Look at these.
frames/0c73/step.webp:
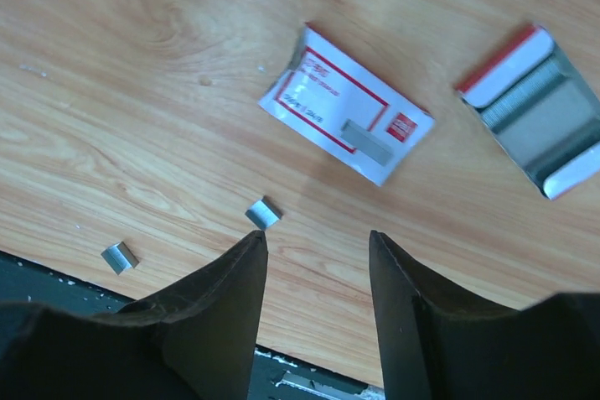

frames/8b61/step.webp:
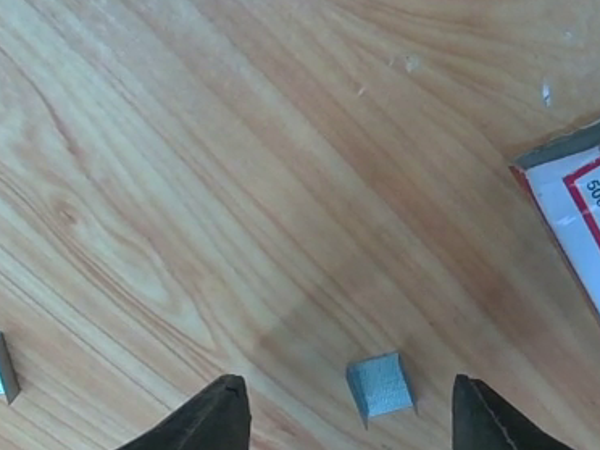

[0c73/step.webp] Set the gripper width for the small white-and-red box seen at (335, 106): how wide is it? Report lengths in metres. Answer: 0.038 m
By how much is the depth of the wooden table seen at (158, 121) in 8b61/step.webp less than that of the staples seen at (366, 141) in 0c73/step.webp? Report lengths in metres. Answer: 0.023 m
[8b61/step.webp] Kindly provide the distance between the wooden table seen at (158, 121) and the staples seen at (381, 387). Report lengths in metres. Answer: 0.075 m
